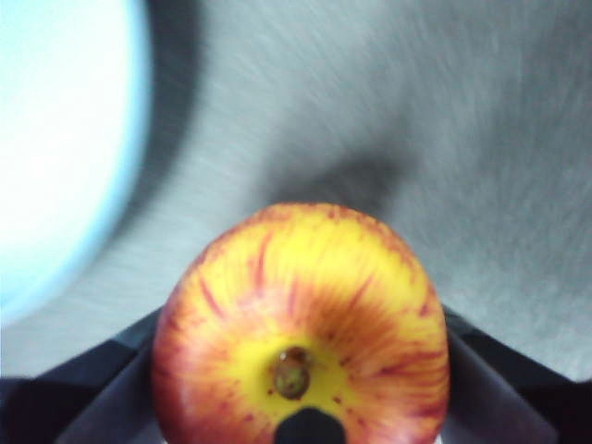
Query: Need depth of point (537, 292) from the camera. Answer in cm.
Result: Around 16.1 centimeters
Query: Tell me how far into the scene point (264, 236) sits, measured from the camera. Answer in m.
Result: Around 0.085 meters
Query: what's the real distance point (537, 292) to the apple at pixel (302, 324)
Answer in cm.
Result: Around 12.2 centimeters
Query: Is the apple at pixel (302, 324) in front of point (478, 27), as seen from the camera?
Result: Yep
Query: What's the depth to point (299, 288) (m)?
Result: Around 0.080 meters
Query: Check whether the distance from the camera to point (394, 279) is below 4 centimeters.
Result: Nope
